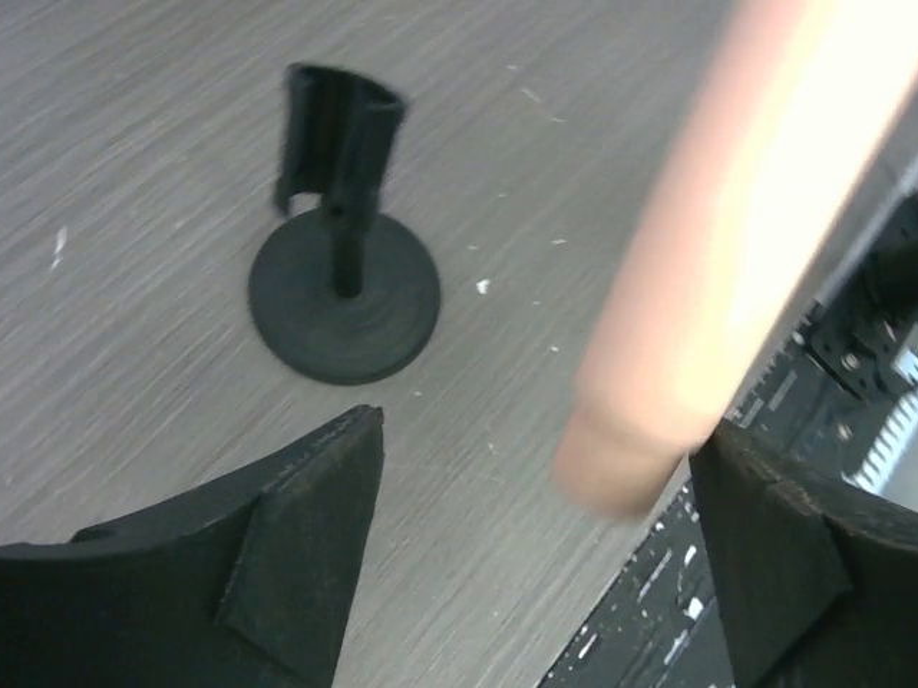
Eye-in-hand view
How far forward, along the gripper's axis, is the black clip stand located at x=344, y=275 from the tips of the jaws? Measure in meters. about 0.162 meters
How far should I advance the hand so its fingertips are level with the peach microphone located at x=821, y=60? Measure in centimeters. about 0.9 centimeters
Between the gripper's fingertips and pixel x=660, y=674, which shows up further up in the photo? the gripper's fingertips
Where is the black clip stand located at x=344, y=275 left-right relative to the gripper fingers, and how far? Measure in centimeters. 10.5 centimeters to the left
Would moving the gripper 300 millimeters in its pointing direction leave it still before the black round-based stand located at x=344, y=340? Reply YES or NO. NO
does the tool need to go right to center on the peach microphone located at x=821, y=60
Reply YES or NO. YES
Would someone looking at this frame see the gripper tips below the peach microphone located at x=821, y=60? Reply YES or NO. YES
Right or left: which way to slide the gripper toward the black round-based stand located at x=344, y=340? left
